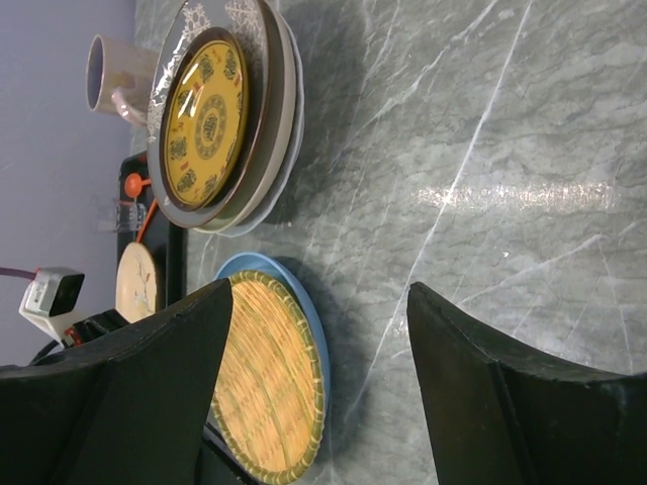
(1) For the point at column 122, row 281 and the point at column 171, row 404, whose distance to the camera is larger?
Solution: the point at column 122, row 281
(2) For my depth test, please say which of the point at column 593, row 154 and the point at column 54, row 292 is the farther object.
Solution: the point at column 54, row 292
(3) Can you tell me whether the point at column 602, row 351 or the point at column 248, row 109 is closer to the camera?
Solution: the point at column 602, row 351
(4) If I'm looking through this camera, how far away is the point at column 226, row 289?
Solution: 14.1 cm
